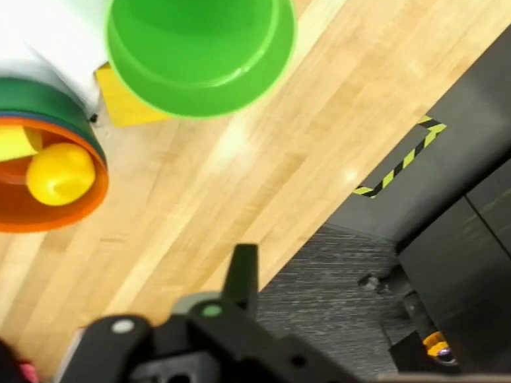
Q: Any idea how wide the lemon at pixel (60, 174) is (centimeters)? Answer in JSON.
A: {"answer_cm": 5.2}
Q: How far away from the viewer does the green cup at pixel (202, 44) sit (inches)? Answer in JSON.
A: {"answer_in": 11.2}
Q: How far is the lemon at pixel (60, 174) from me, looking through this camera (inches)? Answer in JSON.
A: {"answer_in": 14.5}
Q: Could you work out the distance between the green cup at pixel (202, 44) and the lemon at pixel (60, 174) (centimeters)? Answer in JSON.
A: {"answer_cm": 16.6}
